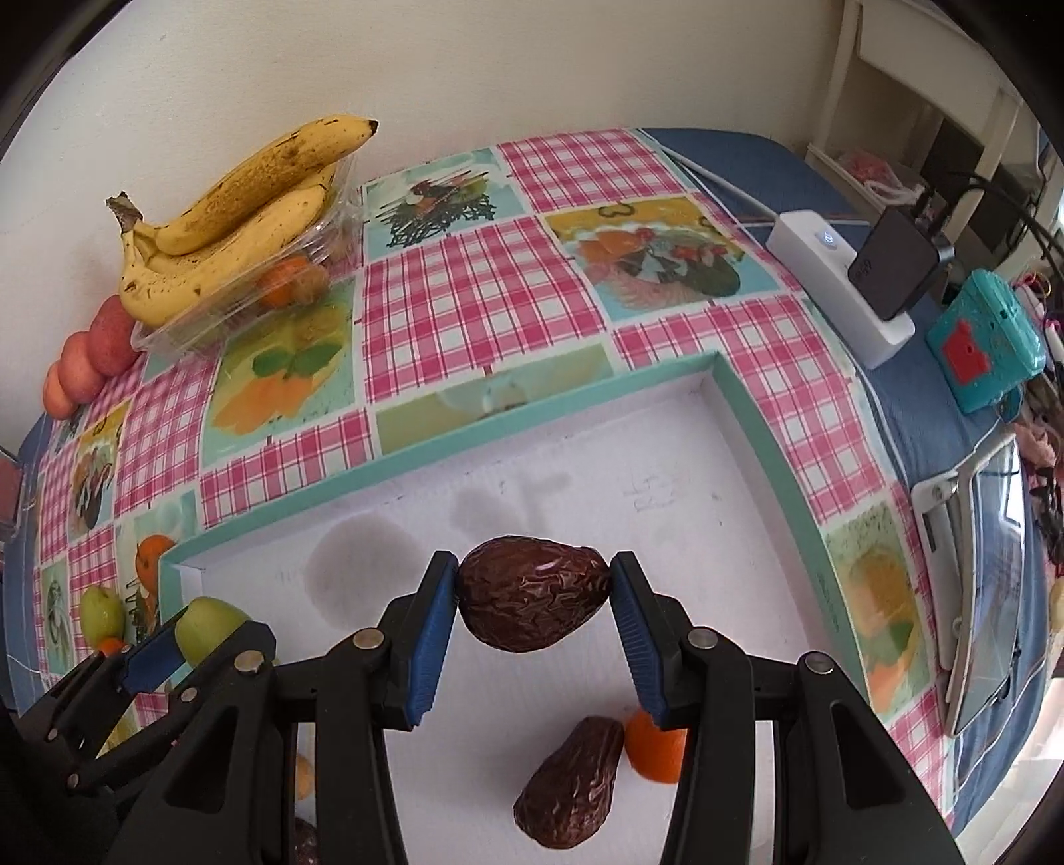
> how wide the wrinkled dark brown date at (526, 593) is in millimeters?
Looks like 41 millimeters.
> Identify whichever of the white power strip at (803, 241) and the wrinkled dark brown date at (526, 593) lies farther from the camera.
the white power strip
> Along the viewing direction, how far away is the orange at (656, 752) in millimeters?
About 107 millimeters from the camera.
